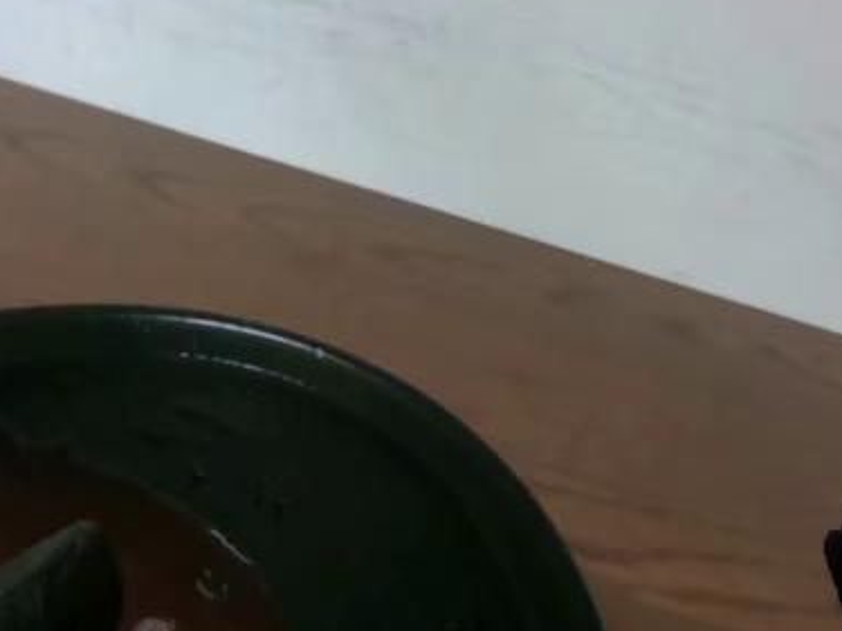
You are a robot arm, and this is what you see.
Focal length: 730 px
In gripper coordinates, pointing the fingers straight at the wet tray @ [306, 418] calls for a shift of 7.5cm to the left and 12.9cm down.
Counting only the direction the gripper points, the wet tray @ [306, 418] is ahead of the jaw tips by 22.9cm.
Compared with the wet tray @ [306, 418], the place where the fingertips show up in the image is lower.
